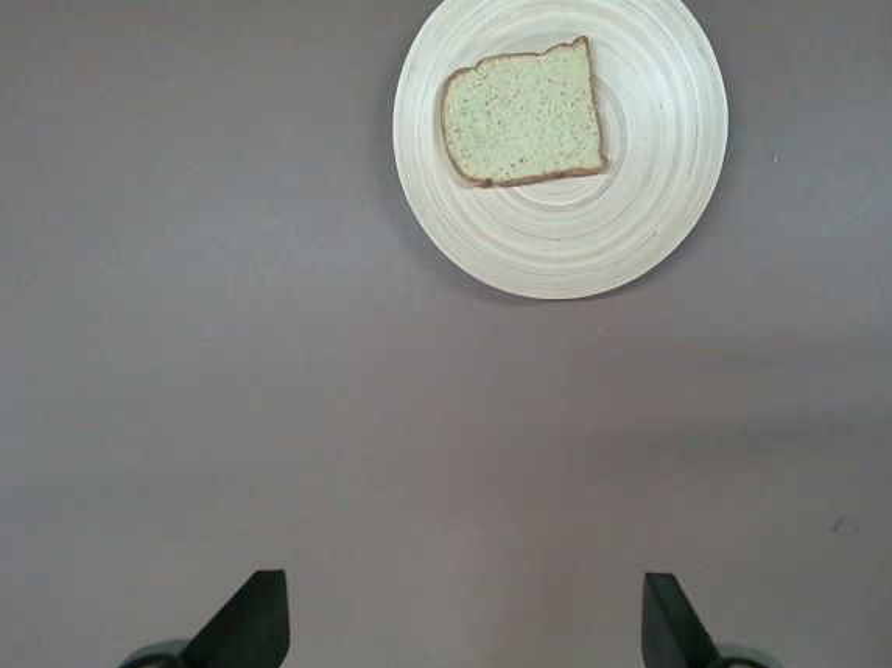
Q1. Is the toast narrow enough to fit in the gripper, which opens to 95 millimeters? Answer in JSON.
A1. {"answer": false}

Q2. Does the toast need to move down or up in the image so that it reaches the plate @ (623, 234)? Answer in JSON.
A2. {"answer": "down"}

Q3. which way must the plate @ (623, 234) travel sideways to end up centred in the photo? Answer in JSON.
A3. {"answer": "left"}

